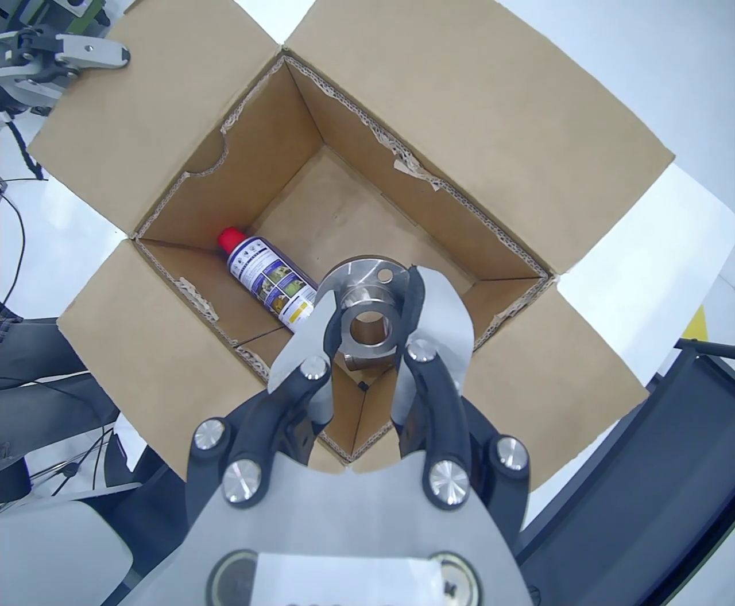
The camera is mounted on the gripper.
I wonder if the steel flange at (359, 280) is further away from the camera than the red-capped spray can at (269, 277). No
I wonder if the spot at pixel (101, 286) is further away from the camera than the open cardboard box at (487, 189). Yes
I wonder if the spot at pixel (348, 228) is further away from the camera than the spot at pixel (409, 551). Yes
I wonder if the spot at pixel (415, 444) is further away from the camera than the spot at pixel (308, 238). No
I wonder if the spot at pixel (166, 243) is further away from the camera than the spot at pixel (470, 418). Yes
